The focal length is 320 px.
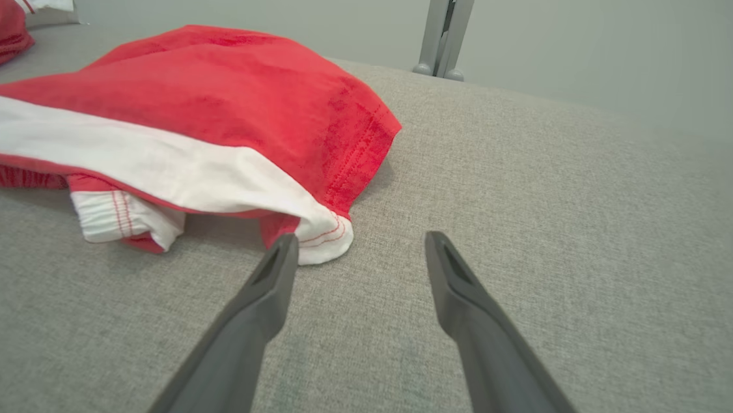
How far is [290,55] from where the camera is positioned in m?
0.211

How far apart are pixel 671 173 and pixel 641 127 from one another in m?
0.079

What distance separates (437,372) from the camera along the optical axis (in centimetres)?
13.7

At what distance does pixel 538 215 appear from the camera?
20.7 centimetres

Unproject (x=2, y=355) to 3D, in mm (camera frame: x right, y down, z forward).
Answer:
(-161, 66, 124)

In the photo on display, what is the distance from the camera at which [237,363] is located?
0.207 ft

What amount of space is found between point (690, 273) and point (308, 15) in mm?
738

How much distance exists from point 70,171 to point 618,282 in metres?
0.282

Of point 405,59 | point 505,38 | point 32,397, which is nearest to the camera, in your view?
point 32,397

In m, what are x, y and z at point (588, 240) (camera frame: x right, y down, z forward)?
(0.133, 0.020, 0.198)

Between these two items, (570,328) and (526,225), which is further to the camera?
(526,225)

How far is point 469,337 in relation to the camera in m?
0.076

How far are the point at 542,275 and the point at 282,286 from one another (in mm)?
148

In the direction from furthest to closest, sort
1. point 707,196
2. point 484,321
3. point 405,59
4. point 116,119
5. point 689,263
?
point 405,59 > point 707,196 > point 689,263 > point 116,119 > point 484,321

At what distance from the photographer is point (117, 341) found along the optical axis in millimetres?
132

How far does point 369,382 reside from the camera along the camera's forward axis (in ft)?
0.433

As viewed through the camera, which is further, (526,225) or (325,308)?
(526,225)

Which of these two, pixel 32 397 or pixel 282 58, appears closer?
pixel 32 397

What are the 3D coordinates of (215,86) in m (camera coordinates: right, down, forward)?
(-0.081, -0.064, 0.169)

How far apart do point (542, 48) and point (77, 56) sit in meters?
0.723

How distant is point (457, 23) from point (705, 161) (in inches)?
19.18

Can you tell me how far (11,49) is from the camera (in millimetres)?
299

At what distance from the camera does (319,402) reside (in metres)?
0.126
